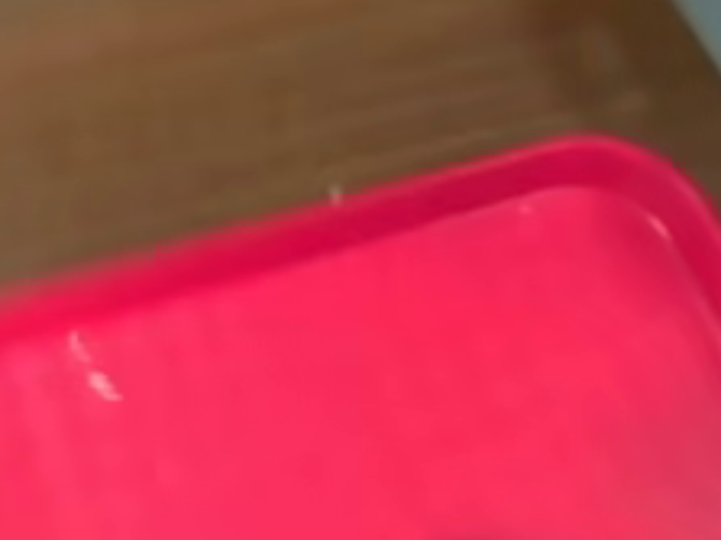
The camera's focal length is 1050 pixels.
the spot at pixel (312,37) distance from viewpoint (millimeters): 418
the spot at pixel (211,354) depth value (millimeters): 353
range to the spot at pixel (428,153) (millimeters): 400
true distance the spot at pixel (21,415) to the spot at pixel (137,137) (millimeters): 112
